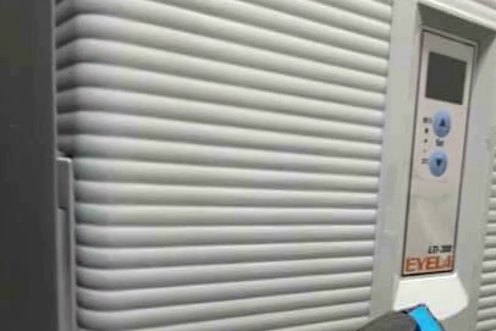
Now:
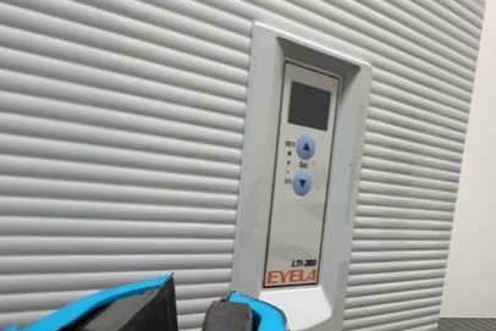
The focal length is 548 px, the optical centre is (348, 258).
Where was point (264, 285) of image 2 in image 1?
[403, 273]
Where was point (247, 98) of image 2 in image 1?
[388, 72]
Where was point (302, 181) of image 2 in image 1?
[438, 160]
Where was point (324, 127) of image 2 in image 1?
[459, 101]
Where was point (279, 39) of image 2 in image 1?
[419, 6]
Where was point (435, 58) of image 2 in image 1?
out of view
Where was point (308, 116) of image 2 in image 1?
[444, 89]
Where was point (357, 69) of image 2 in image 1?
[494, 34]
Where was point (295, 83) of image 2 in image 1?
[432, 54]
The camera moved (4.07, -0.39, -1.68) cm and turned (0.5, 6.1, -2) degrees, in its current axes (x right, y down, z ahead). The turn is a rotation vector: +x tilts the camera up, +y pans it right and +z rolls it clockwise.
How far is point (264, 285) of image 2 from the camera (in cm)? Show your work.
In image 1: (403, 273)
Lens distortion: small
With the camera's turn undone = (403, 273) rotated by (-0.5, -6.1, 2) degrees = (344, 279)
Disparity in x = 344 - 264 = 80 px
Pixels from centre = 344 - 348 = -4 px
Depth = (focal length * move right - pixels from centre * move ahead) / disparity = (548 * 4.07 - (-4) * (-1.68)) / 80 = (2230.36 - 6.72) / 80 = 2223.64 / 80 = 27.8 cm
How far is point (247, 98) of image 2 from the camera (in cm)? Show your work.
In image 1: (388, 72)
Lens distortion: small
With the camera's turn undone = (388, 72) rotated by (-0.5, -6.1, 2) degrees = (336, 78)
Disparity in x = 336 - 247 = 89 px
Pixels from centre = 336 - 348 = -12 px
Depth = (focal length * move right - pixels from centre * move ahead) / disparity = (548 * 4.07 - (-12) * (-1.68)) / 89 = (2230.36 - 20.16) / 89 = 2210.2 / 89 = 24.8 cm
